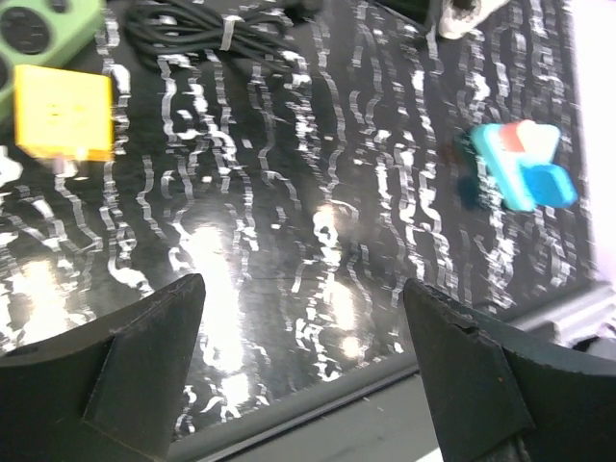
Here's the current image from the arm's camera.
Which has more distance from the camera: the surface at x=533, y=226 or the surface at x=109, y=383?
=> surface at x=533, y=226
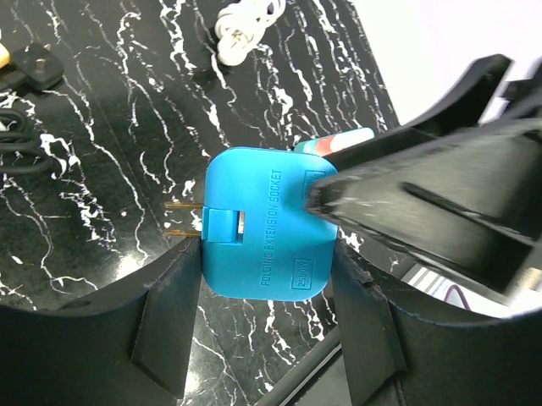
Which has more distance from the camera: the surface at x=256, y=315 or the surface at x=72, y=331?
=> surface at x=256, y=315
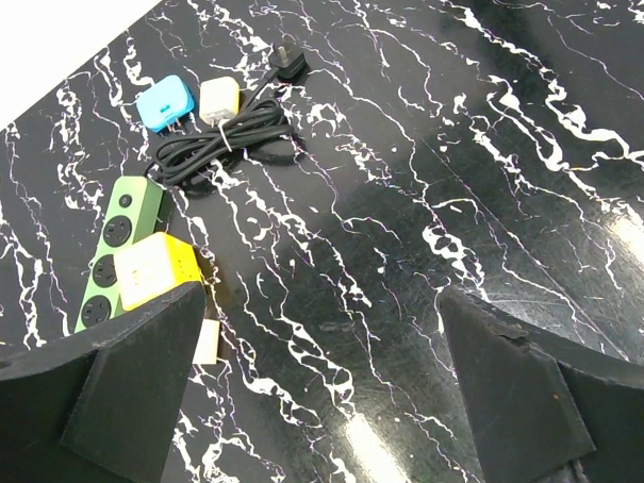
Which has more distance from the camera: the surface at x=70, y=299 or the surface at x=389, y=245?
=> surface at x=70, y=299
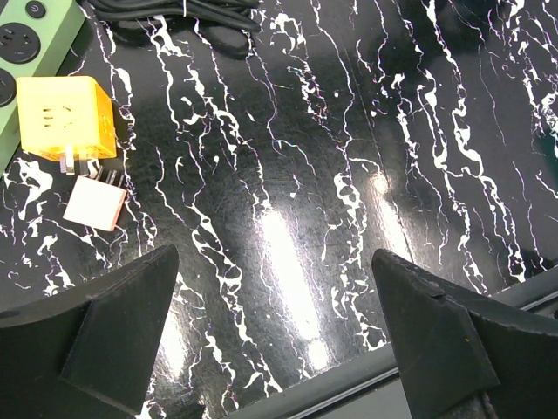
Which has more distance from the camera: the surface at x=488, y=363 or the surface at x=189, y=93?
=> surface at x=189, y=93
